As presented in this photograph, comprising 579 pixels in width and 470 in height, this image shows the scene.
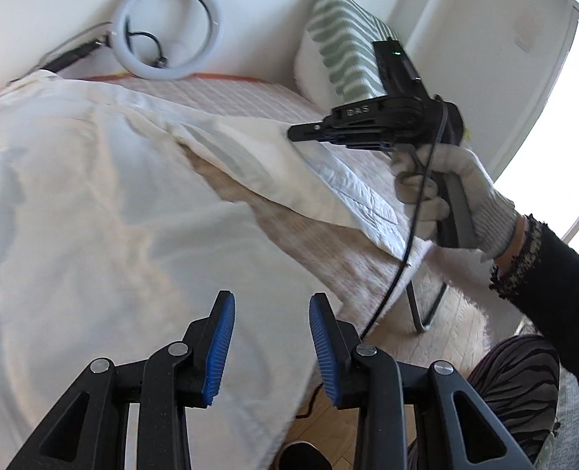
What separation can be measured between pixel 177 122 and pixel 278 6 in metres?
0.563

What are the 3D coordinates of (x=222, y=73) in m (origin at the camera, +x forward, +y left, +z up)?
(0.624, 0.174, 0.442)

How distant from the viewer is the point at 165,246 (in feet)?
0.589

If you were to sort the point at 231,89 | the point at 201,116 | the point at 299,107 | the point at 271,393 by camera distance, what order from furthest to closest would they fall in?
the point at 299,107, the point at 231,89, the point at 201,116, the point at 271,393

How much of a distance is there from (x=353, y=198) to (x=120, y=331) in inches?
11.51

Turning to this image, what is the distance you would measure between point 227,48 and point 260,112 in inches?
11.37

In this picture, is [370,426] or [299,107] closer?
[370,426]

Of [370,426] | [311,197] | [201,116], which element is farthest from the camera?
[201,116]

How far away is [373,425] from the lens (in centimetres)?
4.9

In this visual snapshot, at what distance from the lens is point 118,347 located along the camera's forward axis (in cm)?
12.5

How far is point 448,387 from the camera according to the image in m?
0.058

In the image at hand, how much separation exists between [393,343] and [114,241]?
0.782 meters

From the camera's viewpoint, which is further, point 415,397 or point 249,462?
point 249,462

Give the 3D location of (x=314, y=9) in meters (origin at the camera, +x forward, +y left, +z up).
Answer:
(0.585, -0.089, 0.664)

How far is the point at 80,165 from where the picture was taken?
19.9 cm

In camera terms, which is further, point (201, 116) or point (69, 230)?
point (201, 116)

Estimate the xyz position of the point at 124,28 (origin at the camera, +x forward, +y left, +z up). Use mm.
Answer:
(326, 305, 401)

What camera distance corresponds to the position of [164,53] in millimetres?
455

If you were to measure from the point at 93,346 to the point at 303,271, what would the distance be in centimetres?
17.3

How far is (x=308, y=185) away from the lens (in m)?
0.286

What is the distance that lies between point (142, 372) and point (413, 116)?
8.71 inches

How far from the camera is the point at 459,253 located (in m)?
0.551

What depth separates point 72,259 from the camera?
0.145m
